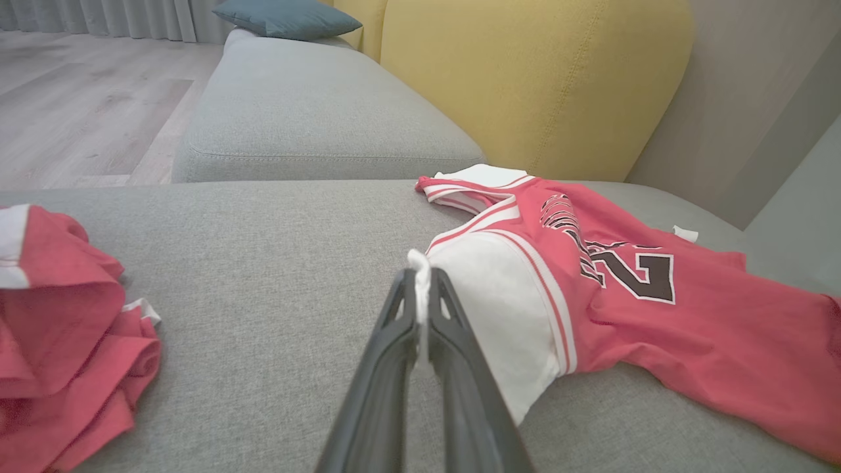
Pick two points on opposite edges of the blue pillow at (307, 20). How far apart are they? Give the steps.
Real size ≈ 55.8 cm
Endpoints: (225, 20), (355, 20)
Apparent size = 355 − 225 = 130 px
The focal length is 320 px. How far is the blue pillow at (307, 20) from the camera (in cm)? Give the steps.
Distance = focal length × real size / apparent size = 320 × 55.8 / 130 = 137.4 cm
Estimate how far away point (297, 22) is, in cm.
128.5
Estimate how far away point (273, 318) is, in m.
0.194
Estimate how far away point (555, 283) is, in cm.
15.1
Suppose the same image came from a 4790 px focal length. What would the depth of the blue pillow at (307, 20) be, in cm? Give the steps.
Distance = focal length × real size / apparent size = 4790 × 55.8 / 130 = 2056.0 cm
